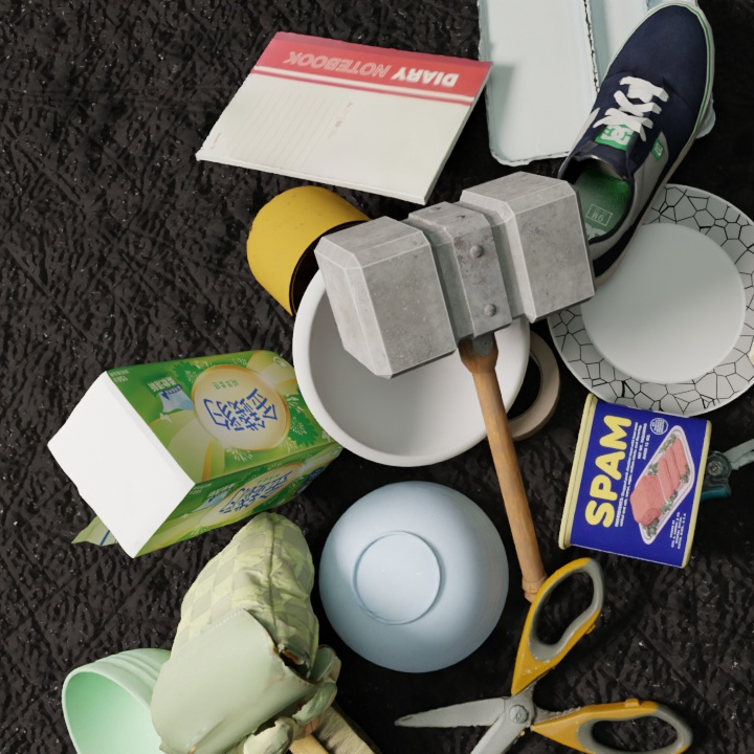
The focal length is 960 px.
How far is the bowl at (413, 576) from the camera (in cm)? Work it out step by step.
Edges: (413, 481), (413, 673)
Actual size ≈ 14.5 cm
Apparent size = 673 − 481 = 192 px
Distance from the camera = focal length × actual size / apparent size = 960 × 14.5 / 192 = 72.5 cm
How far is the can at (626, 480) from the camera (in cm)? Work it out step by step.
Edges: (650, 411), (622, 556)
Actual size ≈ 11.0 cm
Apparent size = √((650 − 622)² + (556 − 411)²) = 148 px
Distance from the camera = focal length × actual size / apparent size = 960 × 11.0 / 148 = 71.4 cm
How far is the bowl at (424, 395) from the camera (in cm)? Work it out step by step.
Edges: (291, 338), (519, 391)
Actual size ≈ 17.3 cm
Apparent size = √((519 − 291)² + (391 − 338)²) = 234 px
Distance from the camera = focal length × actual size / apparent size = 960 × 17.3 / 234 = 71.0 cm
